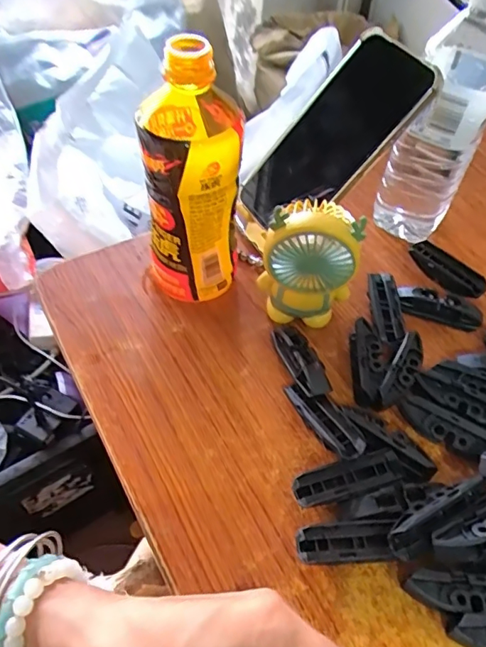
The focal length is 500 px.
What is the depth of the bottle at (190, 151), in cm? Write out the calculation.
Opposite edges: (190, 32), (190, 302)
True size ≈ 19.9 cm
Size in the image = 302 - 32 = 270 px
Depth = focal length × true size / size in the image = 500 × 19.9 / 270 = 36.9 cm
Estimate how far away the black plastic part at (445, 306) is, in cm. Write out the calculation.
Opposite edges: (398, 295), (482, 320)
True size ≈ 7.3 cm
Size in the image = √((482 - 398)² + (320 - 295)²) = 88 px
Depth = focal length × true size / size in the image = 500 × 7.3 / 88 = 41.5 cm
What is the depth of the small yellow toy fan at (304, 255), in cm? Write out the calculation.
Opposite edges: (311, 200), (312, 328)
True size ≈ 9.6 cm
Size in the image = √((312 - 311)² + (328 - 200)²) = 128 px
Depth = focal length × true size / size in the image = 500 × 9.6 / 128 = 37.5 cm
